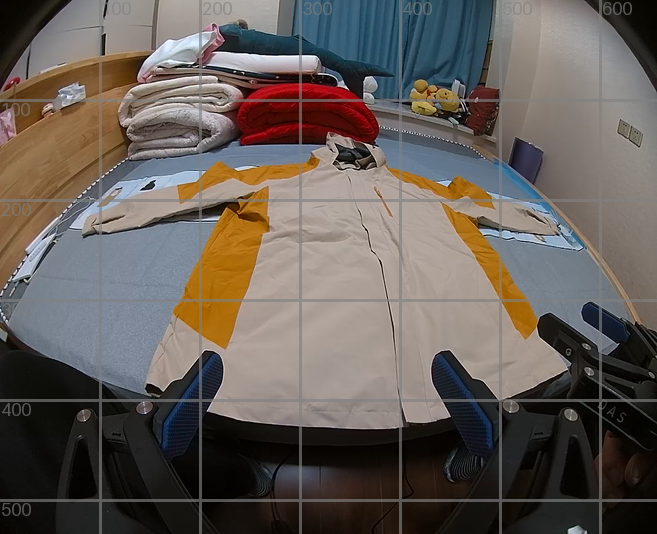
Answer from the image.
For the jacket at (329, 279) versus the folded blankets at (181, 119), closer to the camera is the jacket.
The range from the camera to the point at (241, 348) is 0.294 m.
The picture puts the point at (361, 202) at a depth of 0.573 m.
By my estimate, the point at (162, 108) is 0.696 m from the camera.
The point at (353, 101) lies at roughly 0.783 m from the camera.
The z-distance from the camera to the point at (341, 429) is 0.236 m.
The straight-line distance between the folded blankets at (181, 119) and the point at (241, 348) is 0.957 m.
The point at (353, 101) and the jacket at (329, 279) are 0.788 m apart.
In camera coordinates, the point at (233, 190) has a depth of 0.520 m.
